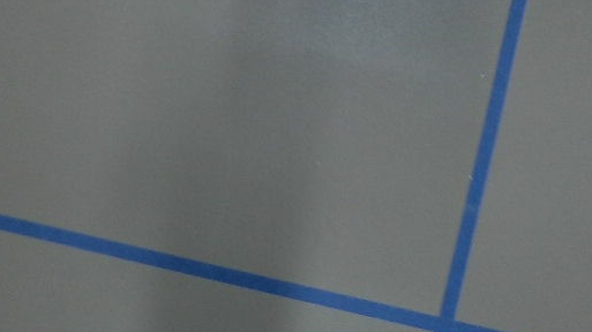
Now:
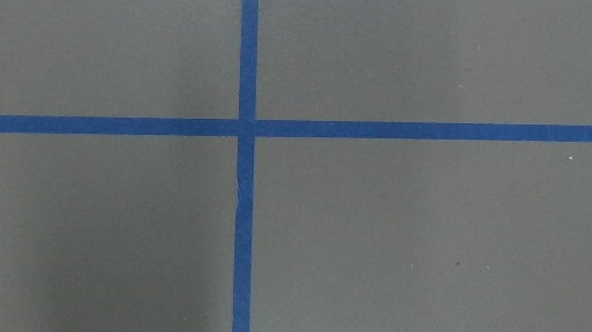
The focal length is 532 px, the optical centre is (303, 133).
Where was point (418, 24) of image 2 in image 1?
out of view
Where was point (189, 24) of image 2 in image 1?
[412, 220]
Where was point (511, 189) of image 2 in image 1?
out of view
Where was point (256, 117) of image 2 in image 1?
[456, 318]
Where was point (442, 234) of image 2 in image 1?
out of view
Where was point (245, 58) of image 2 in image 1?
[456, 261]
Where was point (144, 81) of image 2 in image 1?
[363, 263]
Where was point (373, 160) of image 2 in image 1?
out of view
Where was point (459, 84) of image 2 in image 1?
out of view
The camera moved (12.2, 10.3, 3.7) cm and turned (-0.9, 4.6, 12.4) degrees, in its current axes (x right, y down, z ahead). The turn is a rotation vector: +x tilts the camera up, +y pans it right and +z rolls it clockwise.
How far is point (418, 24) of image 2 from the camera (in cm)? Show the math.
Same point in image 1: out of view, so can't triangulate
Depth ≈ 32.7 cm
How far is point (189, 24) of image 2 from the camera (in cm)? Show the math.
Same point in image 1: (412, 220)
Lens distortion: small
Corrected for the turn = (412, 220) rotated by (0.9, -4.6, -12.4) degrees = (383, 190)
Shift in x = 383 - 189 = 194 px
Pixels from centre = 383 - 303 = 80 px
Depth = (focal length × move right - pixels from centre × move ahead) / shift = (532 × 12.2 - 80 × 3.7) / 194 = (6490.4 - 296) / 194 = 6194.4 / 194 = 31.9 cm
